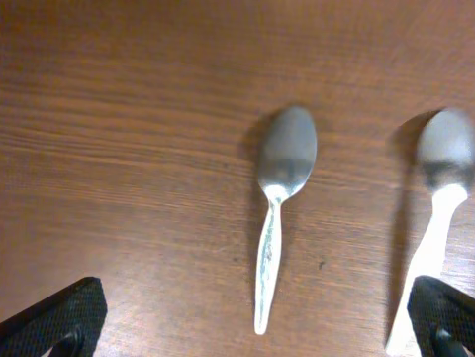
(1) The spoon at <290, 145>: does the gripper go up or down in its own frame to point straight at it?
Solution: Up
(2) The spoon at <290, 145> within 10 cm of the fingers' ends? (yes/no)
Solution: Yes
